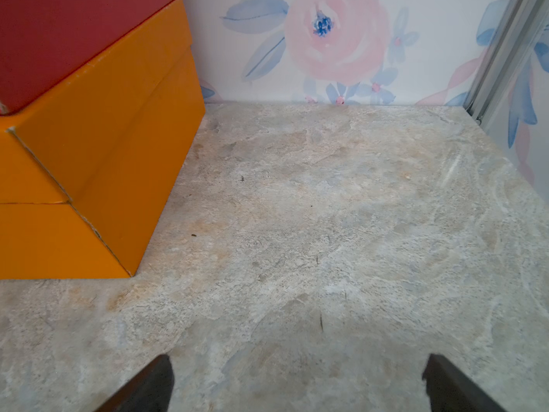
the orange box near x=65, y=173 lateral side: left
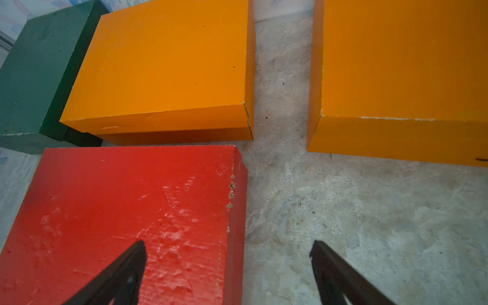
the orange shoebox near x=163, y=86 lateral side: left
